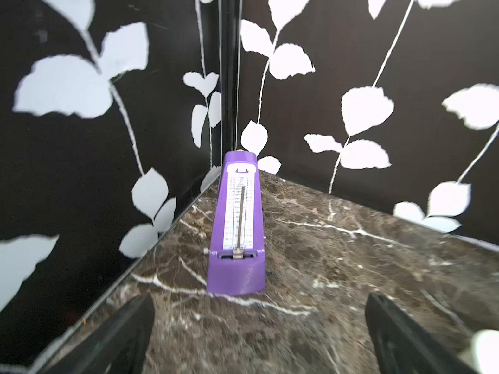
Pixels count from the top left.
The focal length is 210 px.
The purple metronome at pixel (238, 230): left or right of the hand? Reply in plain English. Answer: Left for the purple metronome at pixel (238, 230).
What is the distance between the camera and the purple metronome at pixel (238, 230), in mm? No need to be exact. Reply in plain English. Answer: Around 287 millimetres.
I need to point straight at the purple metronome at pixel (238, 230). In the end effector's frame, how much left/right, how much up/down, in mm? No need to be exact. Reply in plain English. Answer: The gripper should go 32 millimetres left and 93 millimetres down.
